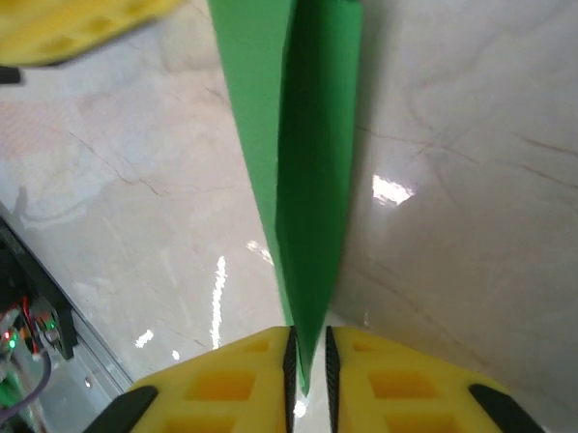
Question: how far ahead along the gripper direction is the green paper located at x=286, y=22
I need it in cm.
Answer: 1.3cm

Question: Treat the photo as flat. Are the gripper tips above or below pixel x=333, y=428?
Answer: Above

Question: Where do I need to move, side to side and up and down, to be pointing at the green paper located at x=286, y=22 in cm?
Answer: Left by 0.5cm / up by 7.1cm

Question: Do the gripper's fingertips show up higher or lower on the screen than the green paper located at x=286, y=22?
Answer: Lower

